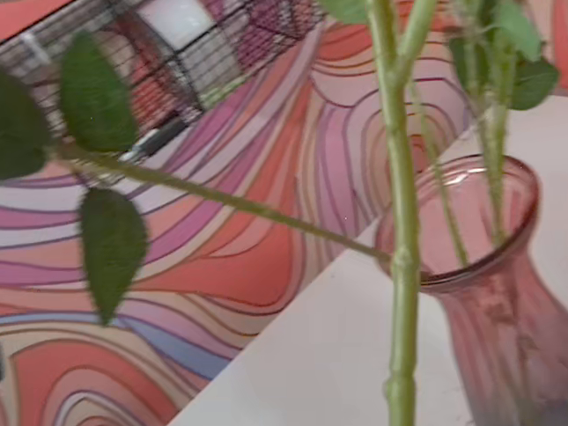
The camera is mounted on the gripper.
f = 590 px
Work out how far point column 121, row 380 is from the camera's viewpoint. Answer: roughly 74.6 cm
How far away does point column 110, row 278 sit from the point where this was shot? Answer: roughly 22.1 cm
What is the Euclidean distance between point column 492, row 58 and point column 11, row 223? Answer: roughly 53.1 cm
